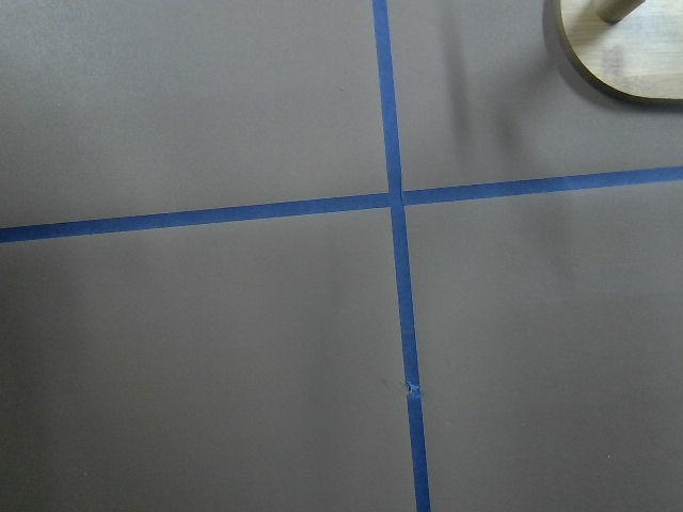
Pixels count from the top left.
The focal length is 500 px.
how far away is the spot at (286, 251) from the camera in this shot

approx. 34.5 centimetres

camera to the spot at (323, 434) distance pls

approx. 35.0 centimetres

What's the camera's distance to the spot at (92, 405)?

approx. 34.9 centimetres

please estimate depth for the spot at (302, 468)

approx. 35.1 centimetres

